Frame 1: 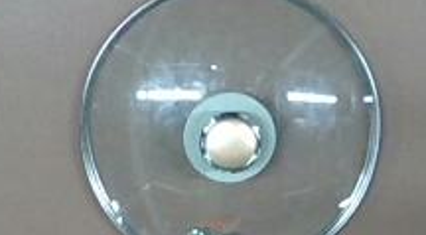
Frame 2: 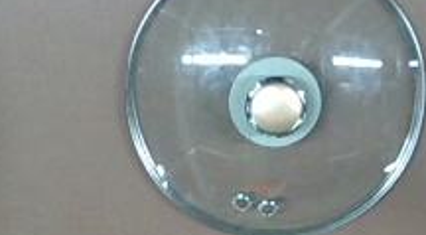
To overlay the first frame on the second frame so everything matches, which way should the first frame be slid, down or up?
Up.
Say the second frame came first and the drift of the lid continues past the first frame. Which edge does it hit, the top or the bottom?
The bottom.
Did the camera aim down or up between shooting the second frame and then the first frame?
Up.
